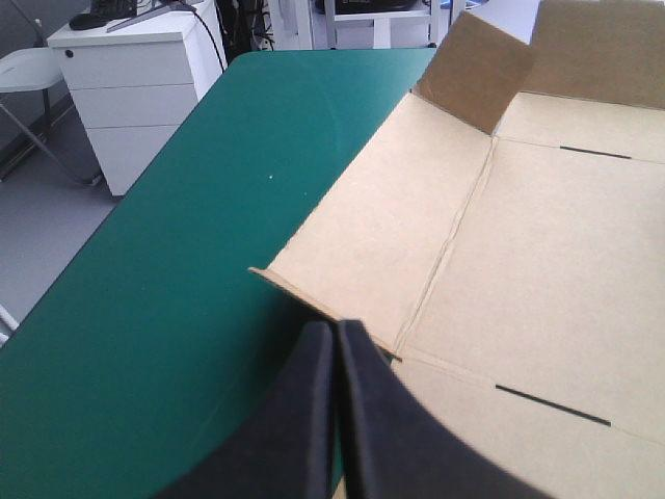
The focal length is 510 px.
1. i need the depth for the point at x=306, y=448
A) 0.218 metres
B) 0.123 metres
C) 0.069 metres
C
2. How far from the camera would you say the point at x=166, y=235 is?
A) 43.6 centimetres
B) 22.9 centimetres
A
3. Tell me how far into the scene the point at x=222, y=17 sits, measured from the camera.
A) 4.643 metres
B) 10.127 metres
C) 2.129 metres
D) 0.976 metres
C
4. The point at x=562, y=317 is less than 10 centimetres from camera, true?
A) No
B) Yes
A
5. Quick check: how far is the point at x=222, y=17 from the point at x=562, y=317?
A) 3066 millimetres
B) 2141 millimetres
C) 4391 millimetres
B
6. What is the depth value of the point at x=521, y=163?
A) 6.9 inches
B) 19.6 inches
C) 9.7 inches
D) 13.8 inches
D
